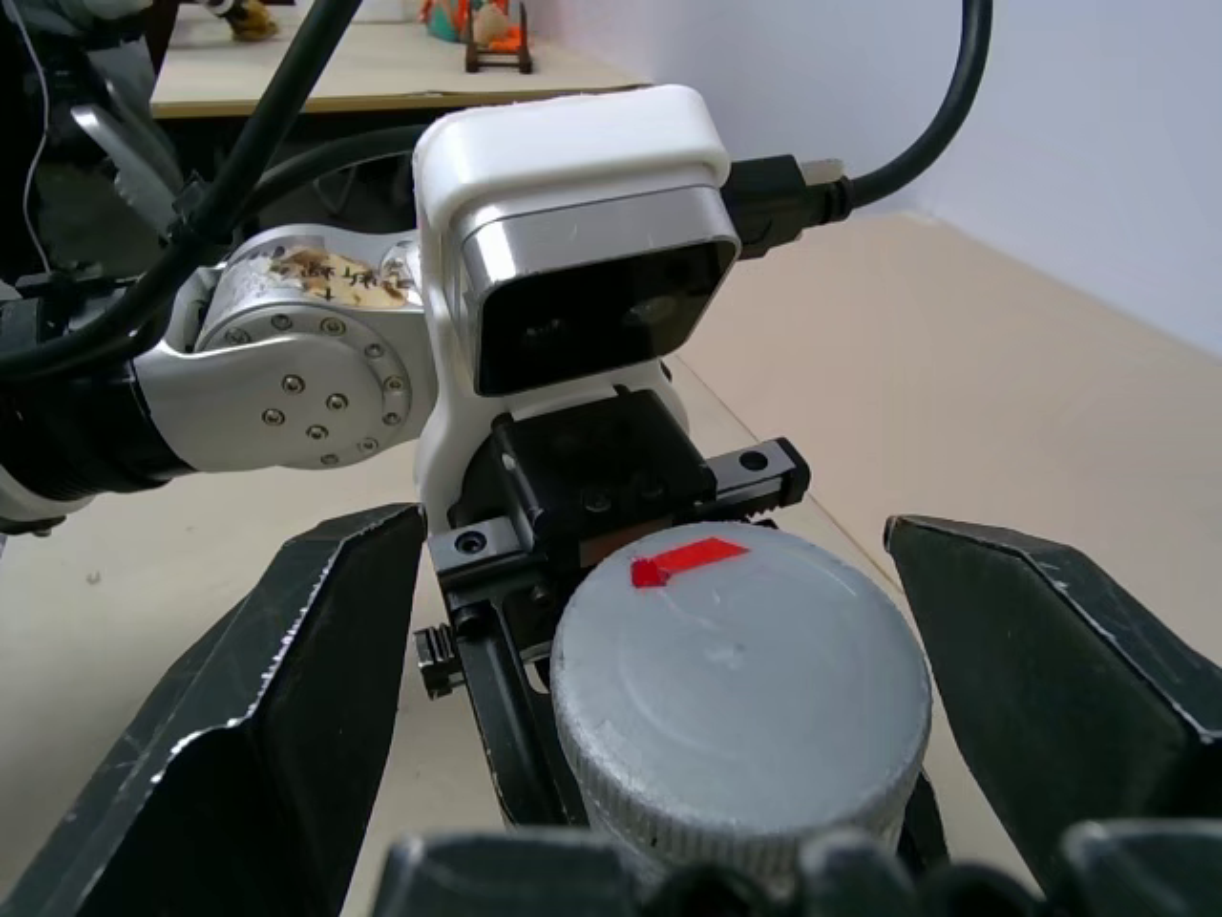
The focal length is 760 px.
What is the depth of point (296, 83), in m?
0.111
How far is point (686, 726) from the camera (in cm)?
8.6
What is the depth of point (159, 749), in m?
0.056
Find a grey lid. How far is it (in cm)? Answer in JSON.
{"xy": [739, 702], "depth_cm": 8.7}
